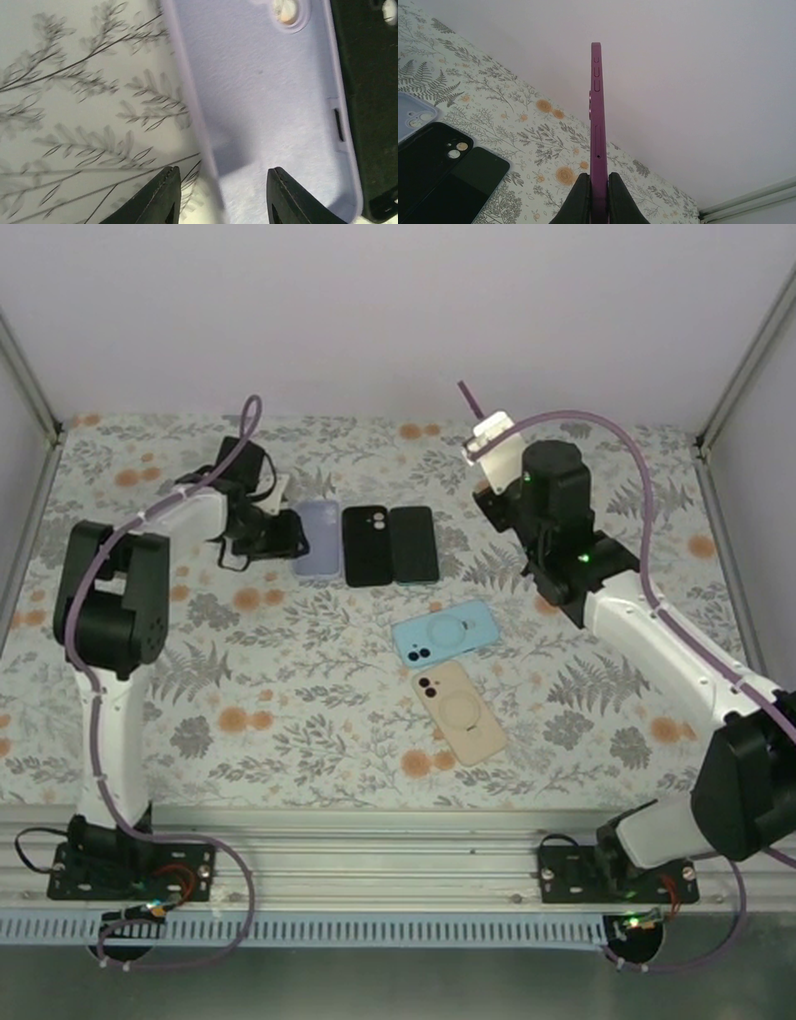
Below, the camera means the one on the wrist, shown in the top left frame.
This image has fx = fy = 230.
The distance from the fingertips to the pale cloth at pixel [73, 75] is 70 mm.
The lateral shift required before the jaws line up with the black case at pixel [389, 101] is 102 mm to the right.
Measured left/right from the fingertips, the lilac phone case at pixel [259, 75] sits 17 mm to the right.
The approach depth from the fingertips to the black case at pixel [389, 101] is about 55 mm.
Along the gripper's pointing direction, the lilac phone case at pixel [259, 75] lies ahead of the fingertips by 33 mm.
